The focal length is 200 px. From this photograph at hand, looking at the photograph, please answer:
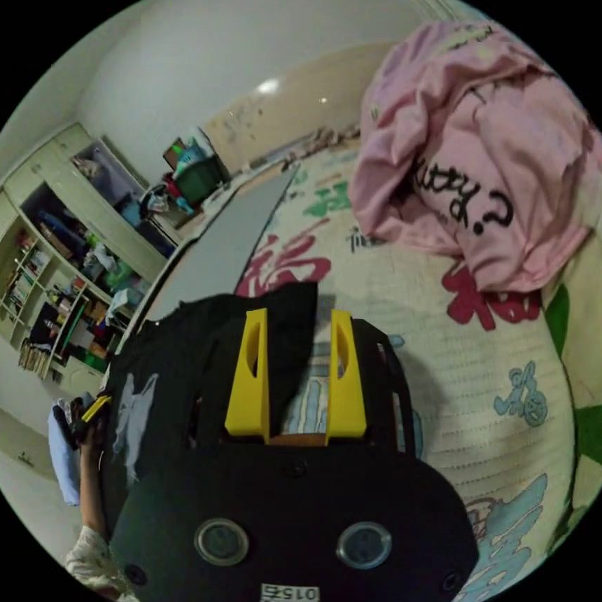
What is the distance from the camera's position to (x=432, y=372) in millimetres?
226

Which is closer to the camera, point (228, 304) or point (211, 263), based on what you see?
point (228, 304)

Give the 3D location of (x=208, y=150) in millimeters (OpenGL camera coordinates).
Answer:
(-1408, 2391, -2462)

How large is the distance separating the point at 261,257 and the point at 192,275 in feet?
1.555

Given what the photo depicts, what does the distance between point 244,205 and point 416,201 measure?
1.131 metres

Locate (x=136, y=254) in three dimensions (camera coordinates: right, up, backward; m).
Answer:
(-3.414, 1.057, -3.297)

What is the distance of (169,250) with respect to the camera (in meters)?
4.223

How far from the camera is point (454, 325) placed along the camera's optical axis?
0.247 m

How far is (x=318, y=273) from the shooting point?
450 millimetres

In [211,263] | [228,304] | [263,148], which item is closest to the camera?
[228,304]

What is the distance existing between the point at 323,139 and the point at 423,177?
1499mm

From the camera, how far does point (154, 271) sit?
144.83 inches

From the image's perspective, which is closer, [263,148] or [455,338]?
[455,338]

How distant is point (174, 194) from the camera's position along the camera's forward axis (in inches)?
100.61

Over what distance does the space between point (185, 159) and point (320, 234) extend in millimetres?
3151

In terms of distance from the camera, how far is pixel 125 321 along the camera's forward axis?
288.1 centimetres

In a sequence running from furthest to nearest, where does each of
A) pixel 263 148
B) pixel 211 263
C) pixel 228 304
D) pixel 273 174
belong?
pixel 263 148, pixel 273 174, pixel 211 263, pixel 228 304

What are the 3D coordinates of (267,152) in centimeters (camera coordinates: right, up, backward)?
(-45.4, 209.1, -236.8)

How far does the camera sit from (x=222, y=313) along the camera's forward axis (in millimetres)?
515

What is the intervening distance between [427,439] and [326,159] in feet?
4.619

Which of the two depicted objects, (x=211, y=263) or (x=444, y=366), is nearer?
(x=444, y=366)

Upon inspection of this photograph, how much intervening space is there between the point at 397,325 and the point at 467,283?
0.150 metres

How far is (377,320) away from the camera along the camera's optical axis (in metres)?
0.314
